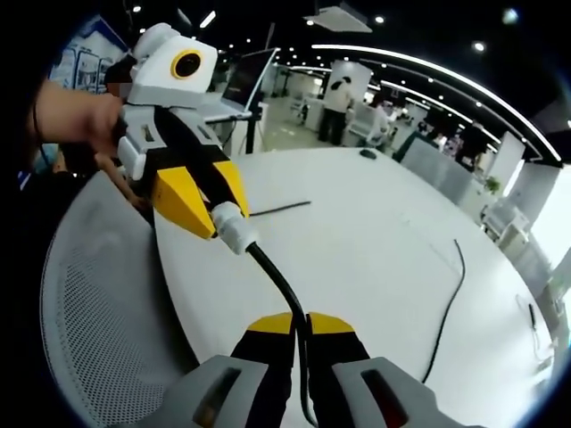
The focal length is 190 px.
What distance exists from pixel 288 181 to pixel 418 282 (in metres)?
0.43

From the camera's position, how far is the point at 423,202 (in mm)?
648

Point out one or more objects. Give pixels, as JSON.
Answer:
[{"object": "black cable", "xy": [275, 272]}, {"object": "cable gland", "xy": [234, 228]}]

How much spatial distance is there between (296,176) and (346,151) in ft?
1.56

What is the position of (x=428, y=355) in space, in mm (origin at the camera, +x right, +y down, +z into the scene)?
(236, 234, 203)

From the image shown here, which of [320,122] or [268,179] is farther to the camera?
[320,122]

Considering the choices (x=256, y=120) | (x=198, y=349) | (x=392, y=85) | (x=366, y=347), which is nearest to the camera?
(x=198, y=349)

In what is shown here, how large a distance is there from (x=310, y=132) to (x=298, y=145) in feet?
3.58

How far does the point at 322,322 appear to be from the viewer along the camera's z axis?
0.09m

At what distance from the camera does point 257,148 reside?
2104mm

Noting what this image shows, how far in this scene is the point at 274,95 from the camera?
4666 mm

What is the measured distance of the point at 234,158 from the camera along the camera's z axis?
1.919 feet

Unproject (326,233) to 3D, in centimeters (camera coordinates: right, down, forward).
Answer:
(6.8, 2.4, 39.7)

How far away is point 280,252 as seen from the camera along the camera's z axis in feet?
1.10

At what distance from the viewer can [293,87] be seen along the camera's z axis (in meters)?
4.52

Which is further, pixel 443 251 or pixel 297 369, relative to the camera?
pixel 443 251

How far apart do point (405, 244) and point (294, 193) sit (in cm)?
31.9

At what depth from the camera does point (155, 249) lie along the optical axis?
11.37 inches
